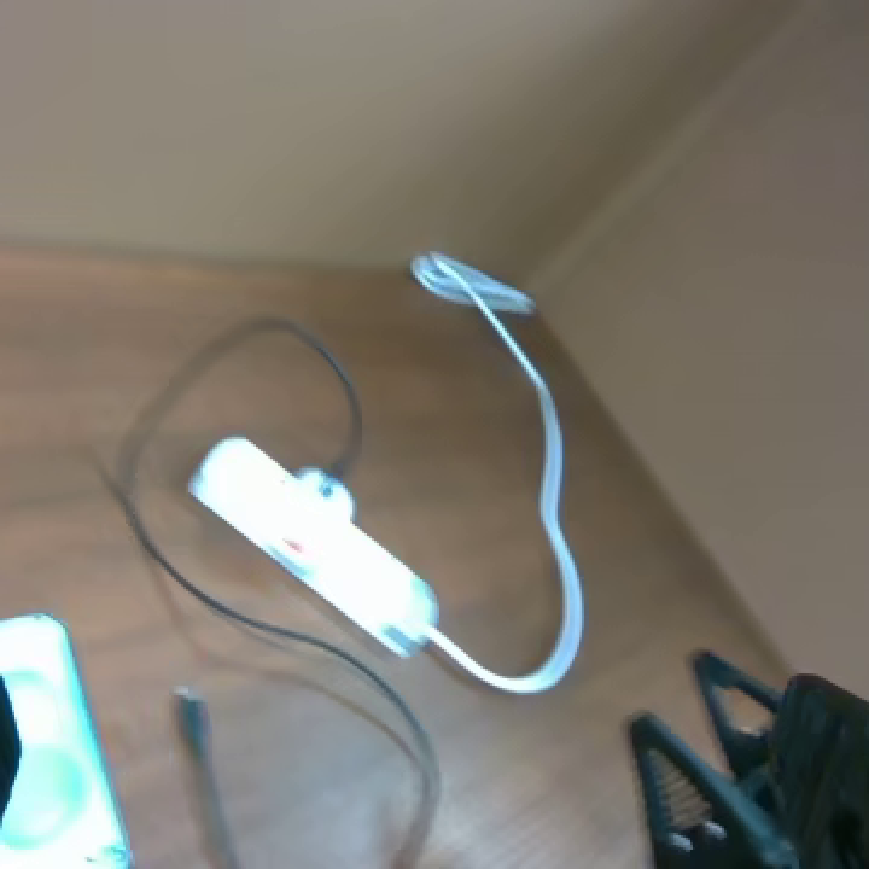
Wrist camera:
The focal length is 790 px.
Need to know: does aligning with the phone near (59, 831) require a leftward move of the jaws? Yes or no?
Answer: Yes.
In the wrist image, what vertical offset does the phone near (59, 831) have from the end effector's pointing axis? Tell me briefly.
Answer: About 27.8 centimetres down.
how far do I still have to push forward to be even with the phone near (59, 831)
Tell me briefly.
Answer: Something like 19.2 centimetres.
